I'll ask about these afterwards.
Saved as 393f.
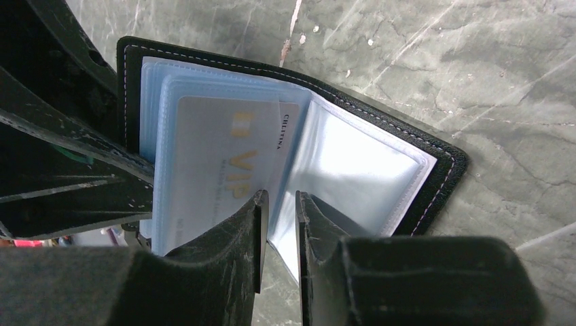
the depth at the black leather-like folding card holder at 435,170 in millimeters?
103

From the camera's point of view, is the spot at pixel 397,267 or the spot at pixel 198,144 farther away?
spot at pixel 198,144

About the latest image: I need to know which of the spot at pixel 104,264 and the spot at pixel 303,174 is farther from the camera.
spot at pixel 303,174

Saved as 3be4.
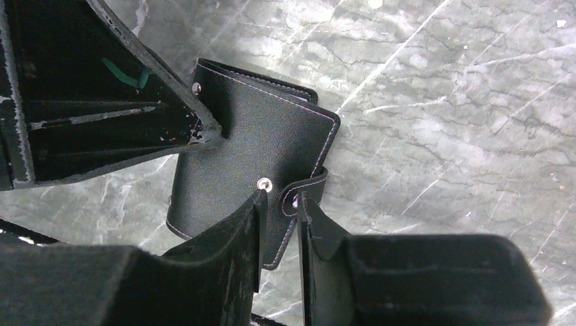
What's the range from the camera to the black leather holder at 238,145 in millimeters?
164

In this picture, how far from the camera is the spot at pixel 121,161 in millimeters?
122

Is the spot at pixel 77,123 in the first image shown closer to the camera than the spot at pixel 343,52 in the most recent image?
Yes

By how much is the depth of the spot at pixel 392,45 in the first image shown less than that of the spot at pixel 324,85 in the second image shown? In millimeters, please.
58

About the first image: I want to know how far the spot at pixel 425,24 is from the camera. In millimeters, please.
102

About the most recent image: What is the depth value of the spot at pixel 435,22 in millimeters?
157

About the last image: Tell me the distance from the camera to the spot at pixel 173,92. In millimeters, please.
125

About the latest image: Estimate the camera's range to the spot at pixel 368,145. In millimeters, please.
179

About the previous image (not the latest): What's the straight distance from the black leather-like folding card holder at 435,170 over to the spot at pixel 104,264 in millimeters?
101

